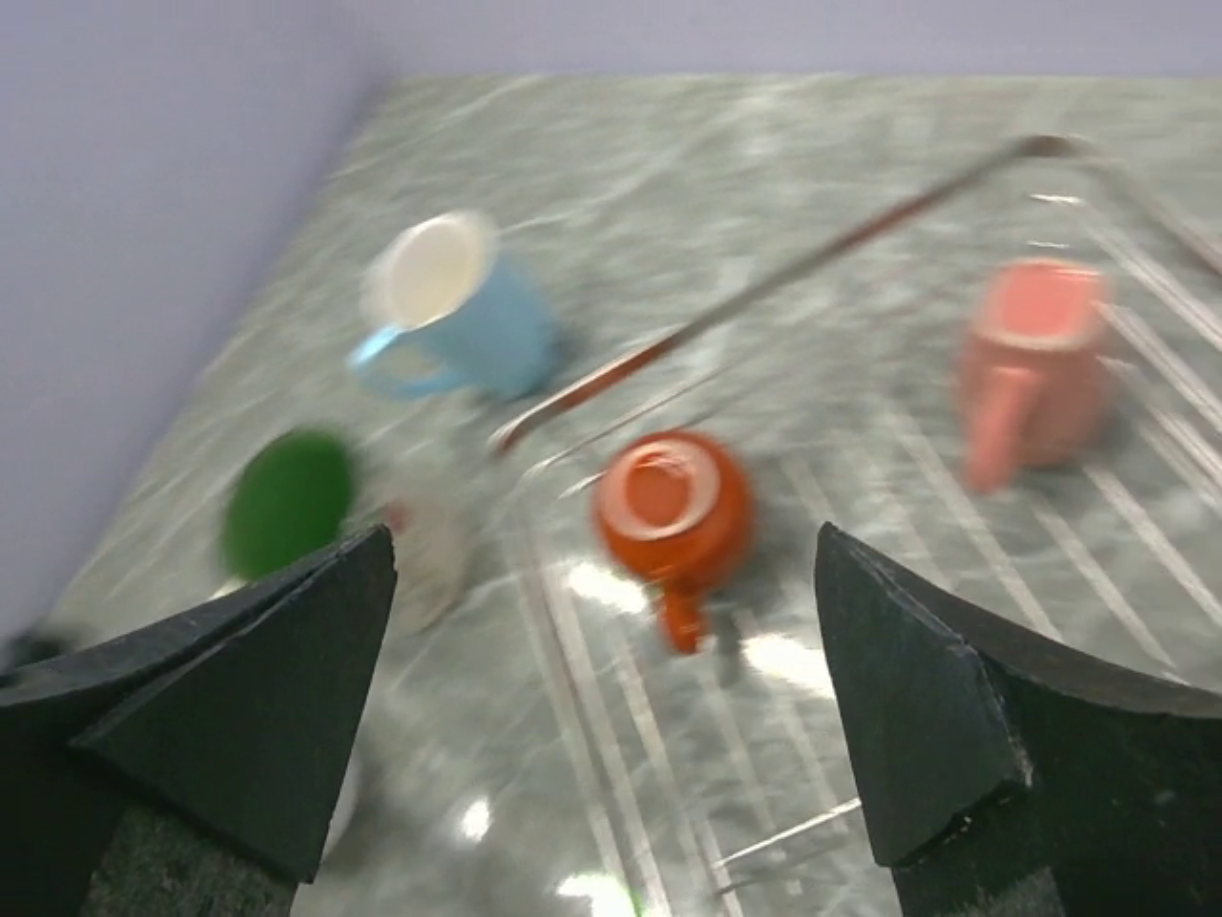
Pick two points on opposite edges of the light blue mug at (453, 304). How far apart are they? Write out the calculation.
True size ≈ 11.4 cm
Edges: (453, 213), (453, 388)
Size in the image = 388 - 213 = 175 px
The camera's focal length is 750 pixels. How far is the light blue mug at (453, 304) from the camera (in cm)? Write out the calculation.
Distance = focal length * true size / size in the image = 750 * 11.4 / 175 = 48.9 cm
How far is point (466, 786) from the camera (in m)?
0.425
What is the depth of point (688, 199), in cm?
55.0
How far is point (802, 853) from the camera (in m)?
0.349
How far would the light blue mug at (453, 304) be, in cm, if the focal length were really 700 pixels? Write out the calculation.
Distance = focal length * true size / size in the image = 700 * 11.4 / 175 = 45.6 cm
